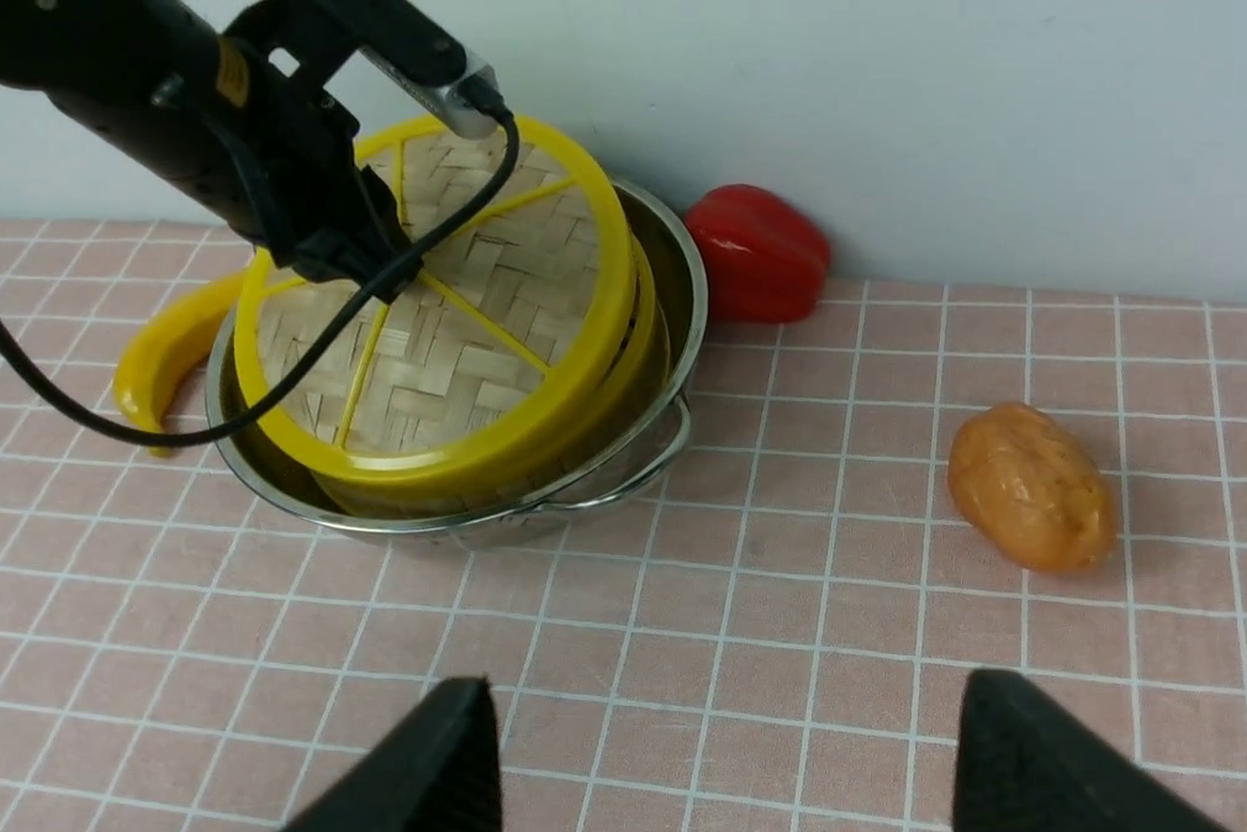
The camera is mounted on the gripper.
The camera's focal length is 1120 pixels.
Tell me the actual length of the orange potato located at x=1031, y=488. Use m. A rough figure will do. 0.09
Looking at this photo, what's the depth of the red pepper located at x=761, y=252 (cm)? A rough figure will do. 64
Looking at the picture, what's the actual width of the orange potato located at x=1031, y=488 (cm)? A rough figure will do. 6
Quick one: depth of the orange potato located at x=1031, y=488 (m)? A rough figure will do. 0.52
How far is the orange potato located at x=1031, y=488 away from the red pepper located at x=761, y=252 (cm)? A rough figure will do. 22
